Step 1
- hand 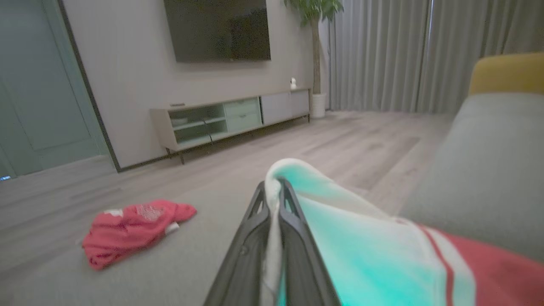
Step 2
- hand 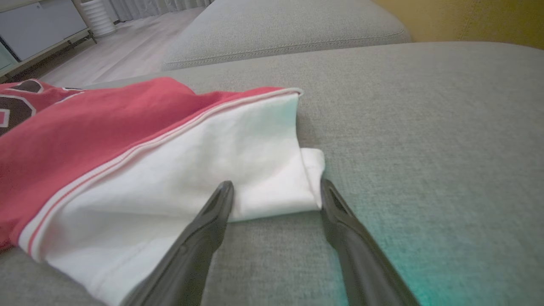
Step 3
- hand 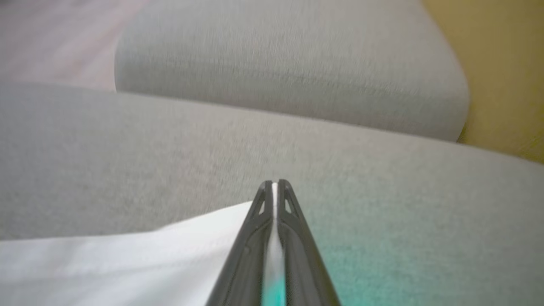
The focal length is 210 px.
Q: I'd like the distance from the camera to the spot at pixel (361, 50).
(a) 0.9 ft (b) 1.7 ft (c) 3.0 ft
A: a
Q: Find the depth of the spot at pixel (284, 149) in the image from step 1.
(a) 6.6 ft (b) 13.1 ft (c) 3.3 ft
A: a
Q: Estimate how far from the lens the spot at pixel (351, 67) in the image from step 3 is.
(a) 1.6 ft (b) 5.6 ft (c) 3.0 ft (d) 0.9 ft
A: d
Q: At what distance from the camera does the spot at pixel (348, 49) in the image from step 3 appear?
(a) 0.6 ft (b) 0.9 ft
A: b
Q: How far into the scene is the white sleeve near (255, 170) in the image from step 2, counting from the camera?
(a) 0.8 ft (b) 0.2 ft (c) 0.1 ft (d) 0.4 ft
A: d
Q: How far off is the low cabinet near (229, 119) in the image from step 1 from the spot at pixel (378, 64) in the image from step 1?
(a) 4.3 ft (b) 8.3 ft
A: b
